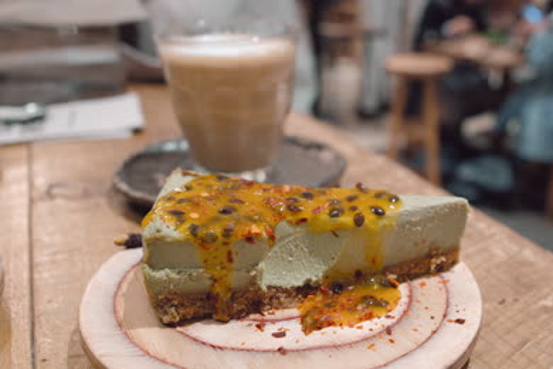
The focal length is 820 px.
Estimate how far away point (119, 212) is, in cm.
39.5
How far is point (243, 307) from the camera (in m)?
0.31
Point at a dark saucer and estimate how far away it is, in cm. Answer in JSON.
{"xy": [176, 153], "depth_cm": 43.8}
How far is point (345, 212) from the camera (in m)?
0.33
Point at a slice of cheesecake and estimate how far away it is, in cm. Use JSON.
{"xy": [285, 241], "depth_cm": 32.1}
